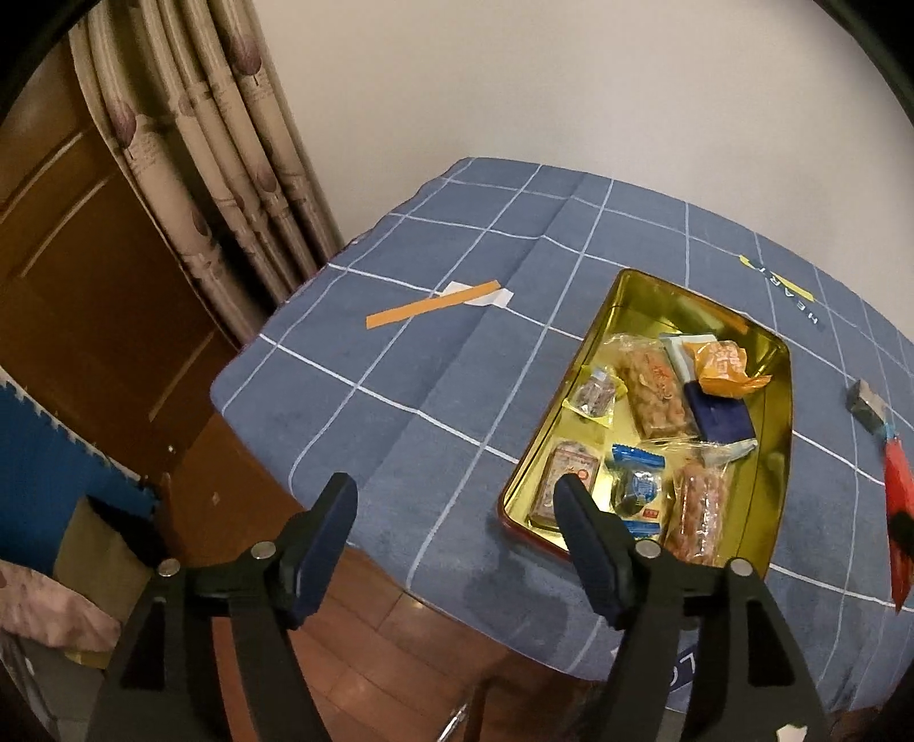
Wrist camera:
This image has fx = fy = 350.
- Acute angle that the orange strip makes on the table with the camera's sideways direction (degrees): 14°
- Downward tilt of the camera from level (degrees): 54°
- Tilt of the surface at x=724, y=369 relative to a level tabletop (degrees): 12°
